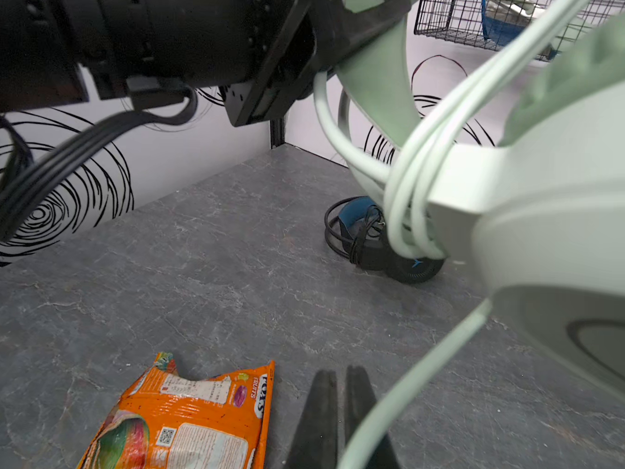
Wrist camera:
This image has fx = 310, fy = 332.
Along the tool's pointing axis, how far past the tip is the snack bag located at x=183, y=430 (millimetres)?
roughly 92mm
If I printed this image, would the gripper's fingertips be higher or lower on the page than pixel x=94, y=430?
higher
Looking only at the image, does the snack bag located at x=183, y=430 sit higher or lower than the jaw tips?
lower
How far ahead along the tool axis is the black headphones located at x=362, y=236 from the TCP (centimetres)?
roughly 32.3cm
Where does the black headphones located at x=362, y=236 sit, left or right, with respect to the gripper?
right
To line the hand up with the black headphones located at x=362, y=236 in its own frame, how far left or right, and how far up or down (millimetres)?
39mm right, then 152mm down
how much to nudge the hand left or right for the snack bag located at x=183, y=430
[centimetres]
12.7cm left
